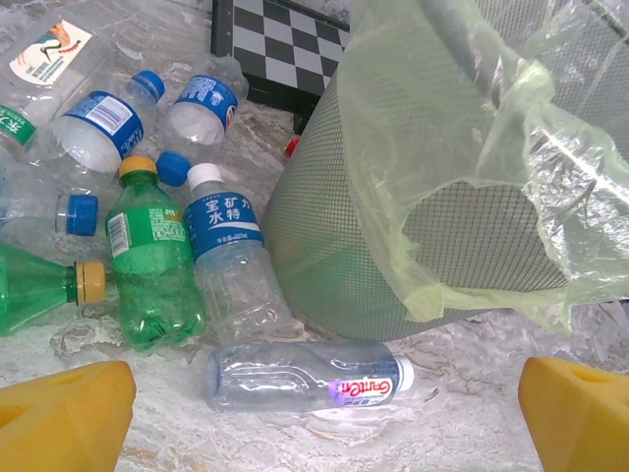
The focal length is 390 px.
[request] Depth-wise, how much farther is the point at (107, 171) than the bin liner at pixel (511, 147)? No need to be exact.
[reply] Around 19 centimetres.
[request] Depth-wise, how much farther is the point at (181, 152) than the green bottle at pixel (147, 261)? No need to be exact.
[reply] Around 9 centimetres.
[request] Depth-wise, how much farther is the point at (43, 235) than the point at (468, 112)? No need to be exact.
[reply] Around 14 centimetres.
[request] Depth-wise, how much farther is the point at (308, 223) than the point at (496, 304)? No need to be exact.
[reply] Around 8 centimetres.
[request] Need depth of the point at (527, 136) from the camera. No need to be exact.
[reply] Around 13 centimetres.
